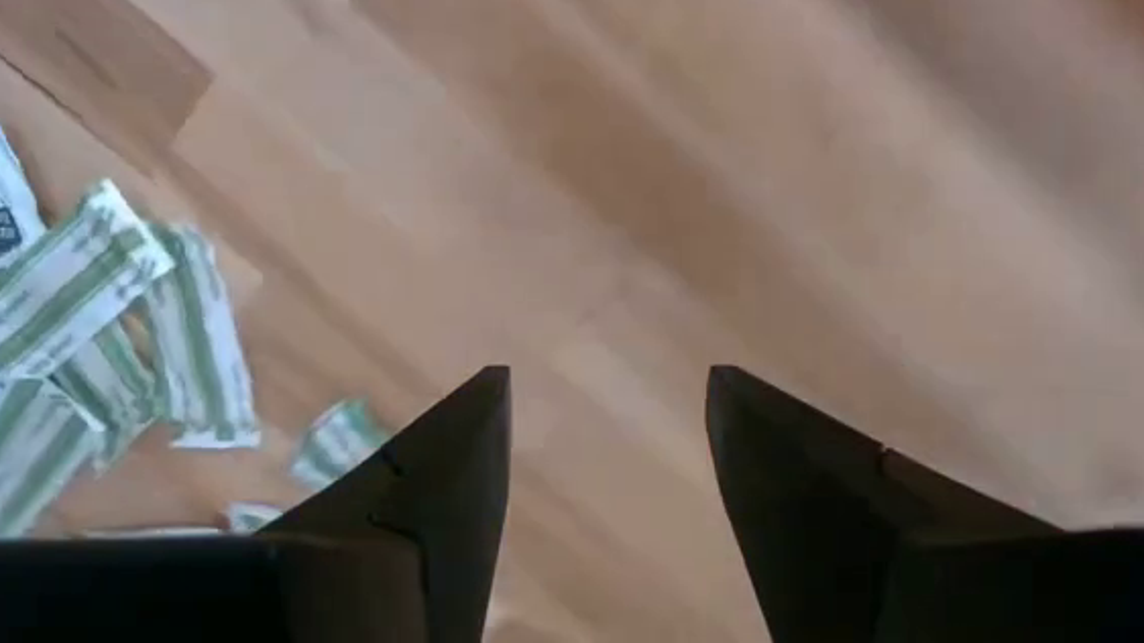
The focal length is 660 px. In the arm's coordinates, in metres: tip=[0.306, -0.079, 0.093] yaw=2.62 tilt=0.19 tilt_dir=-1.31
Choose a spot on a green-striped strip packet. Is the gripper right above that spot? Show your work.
Green-striped strip packet: at (70, 283)
Going straight down, the gripper lands at: (633, 262)
Gap right in the picture ≈ -0.189 m
Gap up in the picture ≈ -0.009 m
Picture right, in the arm's axes = (cos(yaw), sin(yaw)) = (cos(2.62), sin(2.62)) = (-0.867, 0.498)
Picture up, in the arm's axes = (-sin(yaw), cos(yaw)) = (-0.498, -0.867)
Move = gap right × picture right + gap up × picture up = -0.189 × (-0.867, 0.498) + (-0.009) × (-0.498, -0.867) = (0.168, -0.086) m
New position = tip + move = (0.306, -0.079) + (0.168, -0.086) = (0.474, -0.165) m
Length of the move = √(0.168² + (-0.086)²) = 0.189 m
Lined up (within 0.02 m)? 0.189 ≥ 0.02, so no
